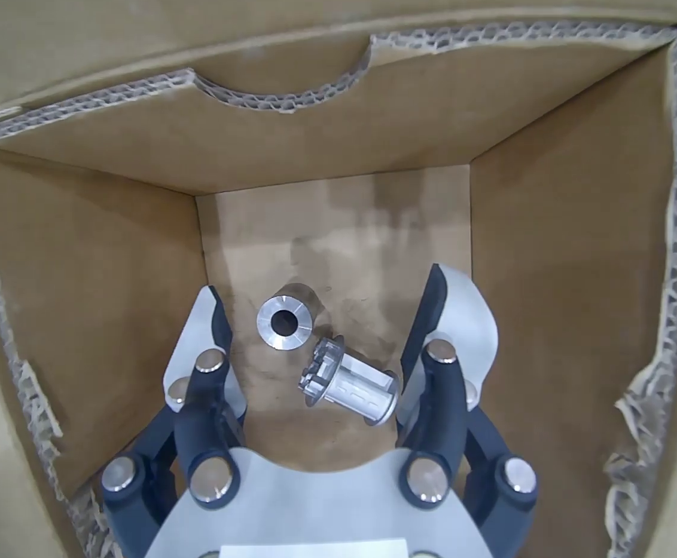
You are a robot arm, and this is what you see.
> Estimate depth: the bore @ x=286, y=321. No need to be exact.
203 mm
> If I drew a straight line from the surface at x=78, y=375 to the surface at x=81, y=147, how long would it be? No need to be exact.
99 mm
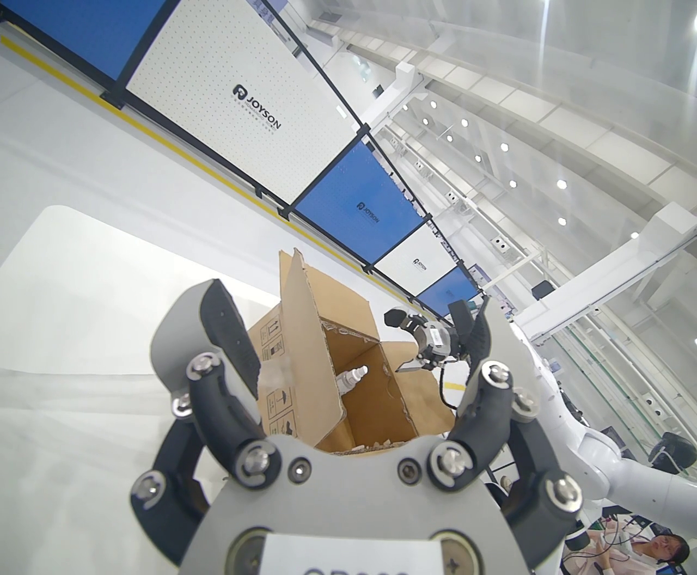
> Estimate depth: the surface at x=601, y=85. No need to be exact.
3571 mm
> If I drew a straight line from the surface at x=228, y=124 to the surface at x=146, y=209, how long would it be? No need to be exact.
1083 mm
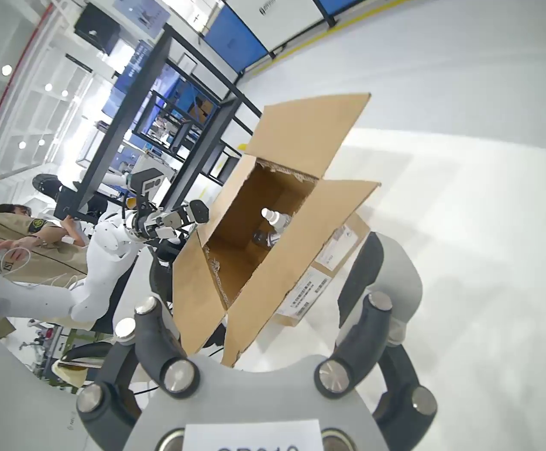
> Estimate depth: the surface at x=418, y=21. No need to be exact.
1409 mm
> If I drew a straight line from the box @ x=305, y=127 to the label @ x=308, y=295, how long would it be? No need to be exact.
293 mm
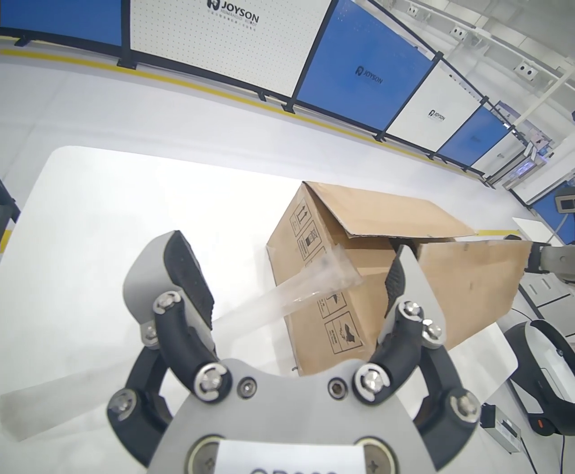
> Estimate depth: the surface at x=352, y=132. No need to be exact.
2746 mm
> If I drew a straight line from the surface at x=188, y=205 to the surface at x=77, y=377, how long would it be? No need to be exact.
279 mm
